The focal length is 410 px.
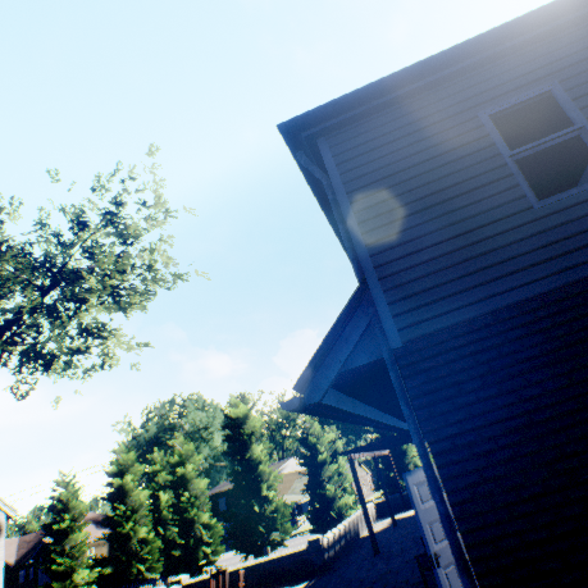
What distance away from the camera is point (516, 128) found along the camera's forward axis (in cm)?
656

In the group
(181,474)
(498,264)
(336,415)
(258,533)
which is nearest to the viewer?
(498,264)

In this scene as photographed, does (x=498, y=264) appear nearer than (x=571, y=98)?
Yes

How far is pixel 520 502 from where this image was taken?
365 cm

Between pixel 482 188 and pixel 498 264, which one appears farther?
pixel 482 188

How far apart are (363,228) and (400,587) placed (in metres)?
8.16

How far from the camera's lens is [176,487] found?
32.4m

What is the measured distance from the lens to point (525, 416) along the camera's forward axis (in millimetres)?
3855

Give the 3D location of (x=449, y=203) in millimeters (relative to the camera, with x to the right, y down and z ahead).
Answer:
(1923, -1124, 4864)

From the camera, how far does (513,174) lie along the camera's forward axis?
15.4ft

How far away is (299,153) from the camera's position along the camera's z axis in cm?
598

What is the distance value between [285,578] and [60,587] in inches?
1125

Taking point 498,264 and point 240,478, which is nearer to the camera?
point 498,264

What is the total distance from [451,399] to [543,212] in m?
2.39

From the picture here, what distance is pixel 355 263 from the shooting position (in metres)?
5.09

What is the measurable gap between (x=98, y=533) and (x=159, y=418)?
21.5m

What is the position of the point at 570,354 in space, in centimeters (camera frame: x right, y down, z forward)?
(279, 60, 388)

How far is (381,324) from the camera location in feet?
15.5

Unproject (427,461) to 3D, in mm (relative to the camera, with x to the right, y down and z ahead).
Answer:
(1369, 1700, 4083)

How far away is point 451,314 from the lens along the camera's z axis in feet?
14.5

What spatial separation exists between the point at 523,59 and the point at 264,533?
31.3m

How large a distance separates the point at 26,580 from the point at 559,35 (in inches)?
3460

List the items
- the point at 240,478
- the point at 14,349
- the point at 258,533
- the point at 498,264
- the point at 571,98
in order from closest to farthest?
the point at 498,264, the point at 571,98, the point at 14,349, the point at 258,533, the point at 240,478
